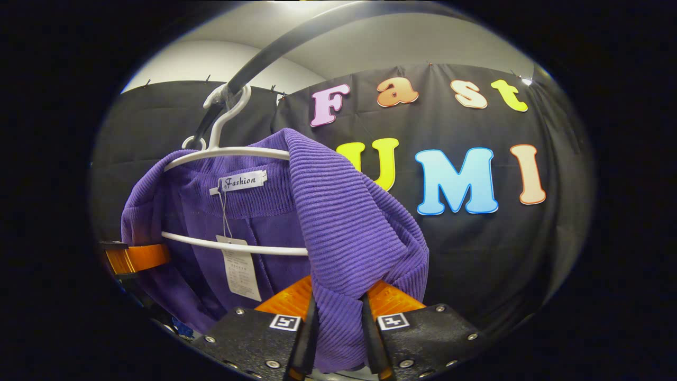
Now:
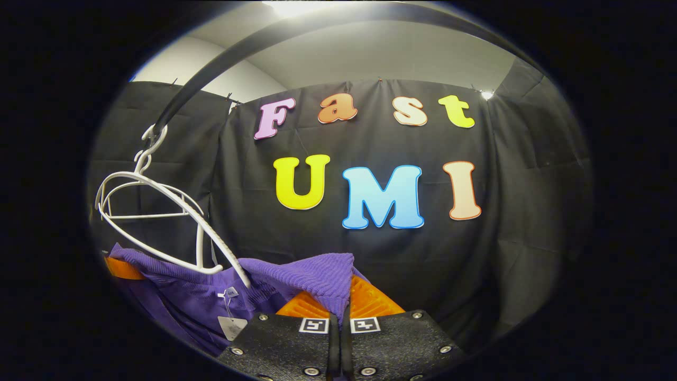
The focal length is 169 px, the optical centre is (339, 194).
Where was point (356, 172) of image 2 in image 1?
[429, 155]
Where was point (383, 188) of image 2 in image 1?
[458, 171]
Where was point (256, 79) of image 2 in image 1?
[295, 73]
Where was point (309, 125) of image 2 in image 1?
[369, 110]
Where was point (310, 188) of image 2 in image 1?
[379, 173]
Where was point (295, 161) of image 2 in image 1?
[360, 146]
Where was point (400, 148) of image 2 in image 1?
[468, 131]
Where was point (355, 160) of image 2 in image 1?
[424, 142]
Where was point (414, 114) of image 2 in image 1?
[474, 96]
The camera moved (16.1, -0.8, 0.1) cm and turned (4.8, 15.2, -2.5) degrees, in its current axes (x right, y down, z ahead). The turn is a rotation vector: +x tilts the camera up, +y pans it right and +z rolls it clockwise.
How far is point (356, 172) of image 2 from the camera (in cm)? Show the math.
Match in image 1: (429, 155)
Lens distortion: too large to triangulate
Depth ≈ 82.6 cm
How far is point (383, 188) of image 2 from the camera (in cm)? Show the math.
Match in image 1: (458, 171)
Lens distortion: too large to triangulate
Depth ≈ 78.5 cm
